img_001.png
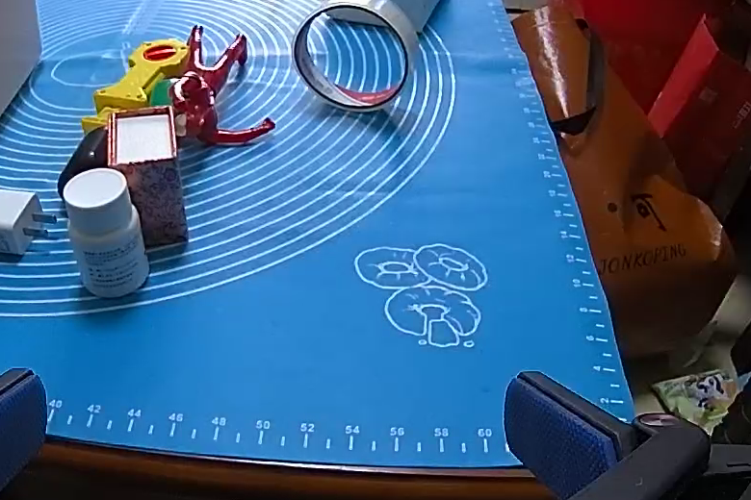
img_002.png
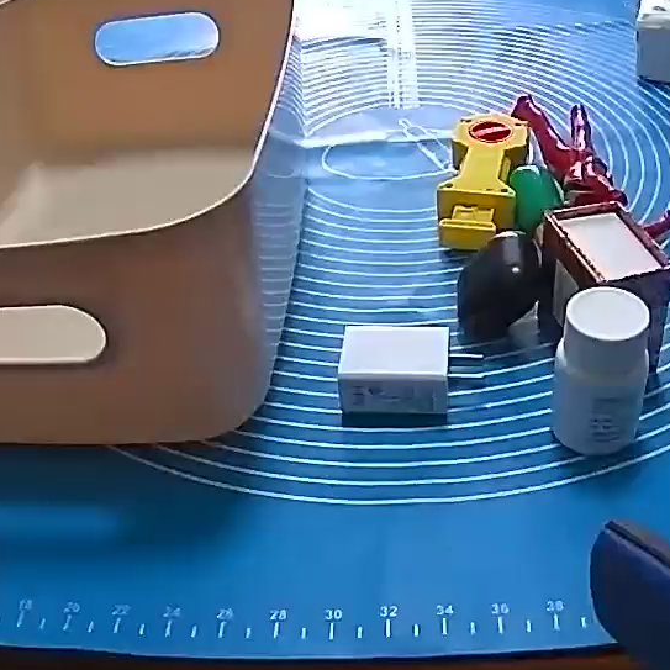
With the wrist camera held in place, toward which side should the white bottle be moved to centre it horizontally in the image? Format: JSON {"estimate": "left"}
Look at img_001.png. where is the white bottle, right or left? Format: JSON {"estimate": "left"}
